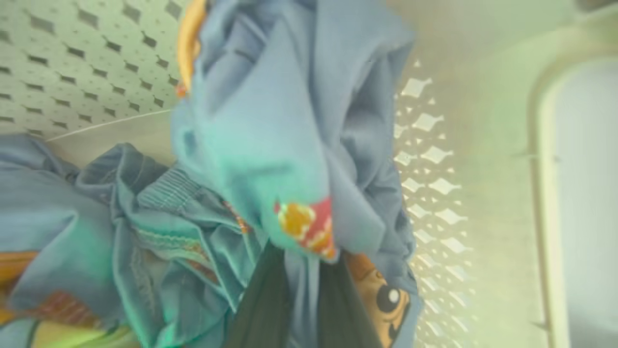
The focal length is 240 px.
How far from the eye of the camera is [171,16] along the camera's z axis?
0.334 feet

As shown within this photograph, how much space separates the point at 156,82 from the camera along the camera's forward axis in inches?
5.54

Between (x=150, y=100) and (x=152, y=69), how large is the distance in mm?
34

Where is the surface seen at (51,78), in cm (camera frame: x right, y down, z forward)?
(-12.8, -5.2, 10.9)

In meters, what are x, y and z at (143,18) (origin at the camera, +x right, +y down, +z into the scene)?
(-0.072, -0.072, 0.098)

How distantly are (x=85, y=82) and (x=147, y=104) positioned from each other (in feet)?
0.127

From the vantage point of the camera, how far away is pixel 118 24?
96mm

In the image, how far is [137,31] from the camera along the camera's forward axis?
0.102 m

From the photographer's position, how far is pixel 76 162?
0.562 ft

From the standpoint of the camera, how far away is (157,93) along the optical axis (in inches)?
5.96

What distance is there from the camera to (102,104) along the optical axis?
14.4 cm

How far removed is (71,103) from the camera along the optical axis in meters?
0.133

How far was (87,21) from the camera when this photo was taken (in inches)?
3.54

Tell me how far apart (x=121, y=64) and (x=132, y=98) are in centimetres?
3.5

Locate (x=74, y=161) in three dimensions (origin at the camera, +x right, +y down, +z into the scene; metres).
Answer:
(-0.179, -0.017, 0.171)
